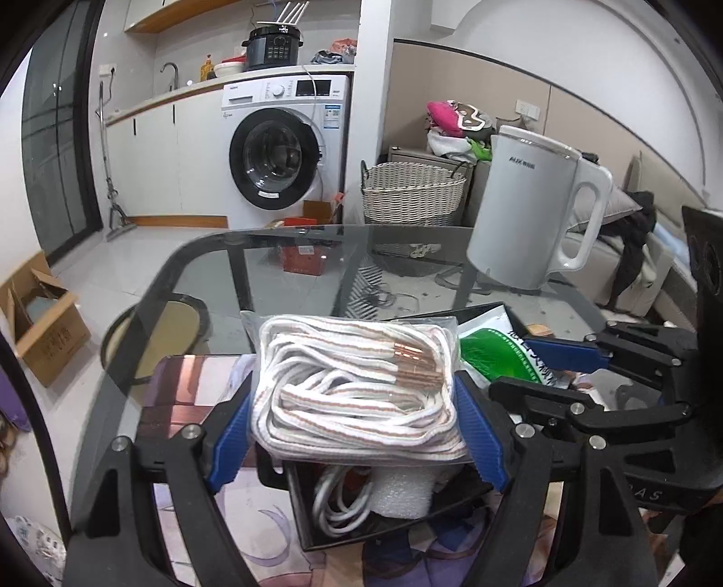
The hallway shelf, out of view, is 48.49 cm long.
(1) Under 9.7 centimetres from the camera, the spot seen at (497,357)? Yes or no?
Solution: No.
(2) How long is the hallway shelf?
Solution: The hallway shelf is 48.49 cm long.
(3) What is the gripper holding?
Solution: It is holding a clear plastic bag with a bundle of white cord inside.
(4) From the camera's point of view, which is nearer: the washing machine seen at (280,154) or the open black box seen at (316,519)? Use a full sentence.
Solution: Between the washing machine seen at (280,154) and the open black box seen at (316,519), the one more in the foreground is the open black box.
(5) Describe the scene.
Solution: A gripper with blue pads is working over a glass table in a home with white walls. On the table are a printed mat, an open black box and a pale jug. Behind it are a washing machine, a counter with a cooker on it, and a wicker basket.
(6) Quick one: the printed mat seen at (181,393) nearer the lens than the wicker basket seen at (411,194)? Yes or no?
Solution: Yes.
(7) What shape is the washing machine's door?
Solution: The washing machine's door is round.
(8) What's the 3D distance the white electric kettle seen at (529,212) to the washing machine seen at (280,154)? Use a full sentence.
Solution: Measured point to point, the white electric kettle seen at (529,212) and the washing machine seen at (280,154) are 123.3 centimetres apart.
